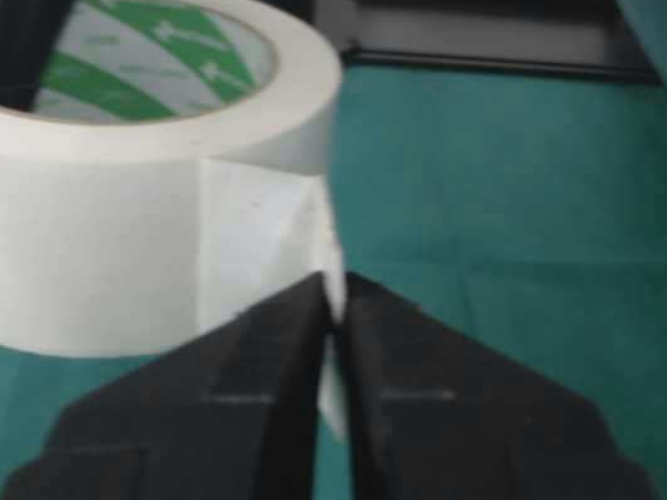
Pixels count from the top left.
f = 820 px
Which has the larger distance to the camera, pixel (242, 81) or pixel (182, 173)? pixel (242, 81)
Between pixel (517, 343) and the duct tape near (90, 238), what's the distance in meters? Just the number. 0.263
What distance separates the duct tape near (90, 238) from the camera in meters? Just the number. 0.147
What's the camera-distance offset of pixel (651, 83) beyond pixel (348, 178) in meters? Just the number. 0.137
How far away does pixel (351, 198) sit from the point where this was shot in meters? Just the number. 0.445
